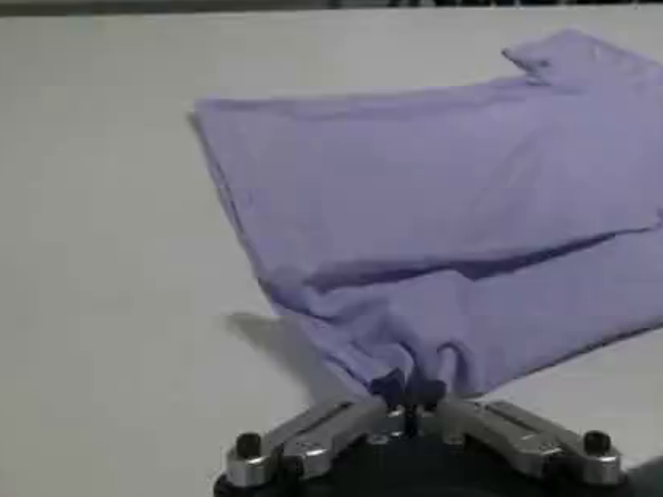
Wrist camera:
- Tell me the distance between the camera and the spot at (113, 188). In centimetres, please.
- Around 36 centimeters.
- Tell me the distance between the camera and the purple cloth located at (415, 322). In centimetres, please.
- Around 26 centimeters.
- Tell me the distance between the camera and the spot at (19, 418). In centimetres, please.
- Around 24 centimeters.
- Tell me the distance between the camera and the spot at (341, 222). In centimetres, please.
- Around 34 centimeters.
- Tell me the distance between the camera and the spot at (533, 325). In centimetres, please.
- Around 28 centimeters.
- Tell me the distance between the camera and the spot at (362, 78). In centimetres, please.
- Around 51 centimeters.
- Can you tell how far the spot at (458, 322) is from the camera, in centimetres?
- Around 27 centimeters.
